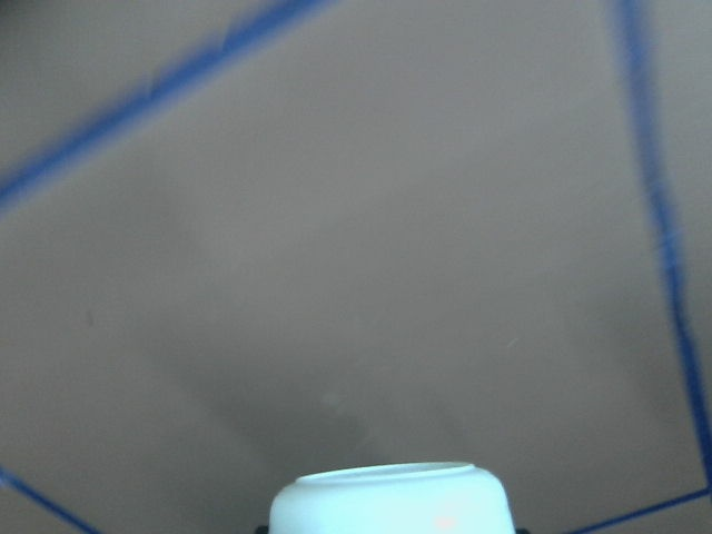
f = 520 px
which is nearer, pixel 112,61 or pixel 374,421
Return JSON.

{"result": "pixel 112,61"}

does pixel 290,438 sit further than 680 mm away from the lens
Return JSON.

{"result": false}

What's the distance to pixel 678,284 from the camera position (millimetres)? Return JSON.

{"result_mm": 260}

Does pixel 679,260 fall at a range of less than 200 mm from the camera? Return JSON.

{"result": false}

